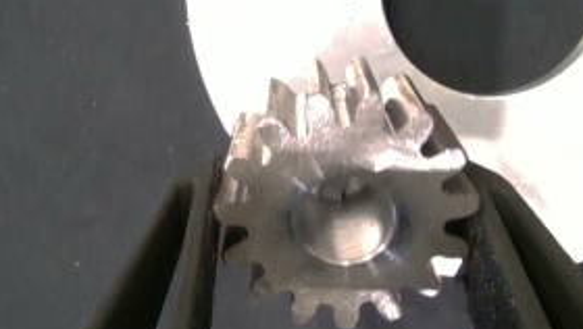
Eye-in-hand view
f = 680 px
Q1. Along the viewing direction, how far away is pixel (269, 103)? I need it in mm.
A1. roughly 111mm

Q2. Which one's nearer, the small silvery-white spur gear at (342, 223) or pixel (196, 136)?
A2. the small silvery-white spur gear at (342, 223)

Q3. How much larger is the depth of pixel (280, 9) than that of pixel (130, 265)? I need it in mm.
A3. roughly 64mm

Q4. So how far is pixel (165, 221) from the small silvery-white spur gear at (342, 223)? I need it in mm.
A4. roughly 29mm

